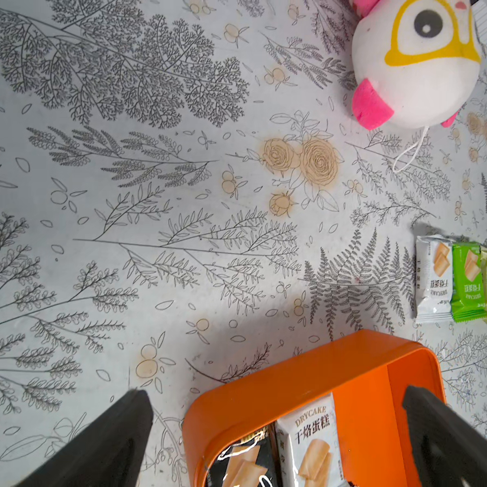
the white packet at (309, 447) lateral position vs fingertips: right 2.5cm
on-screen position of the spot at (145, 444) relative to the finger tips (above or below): below
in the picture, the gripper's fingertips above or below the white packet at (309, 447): above
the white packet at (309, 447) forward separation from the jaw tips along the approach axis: 4.5cm
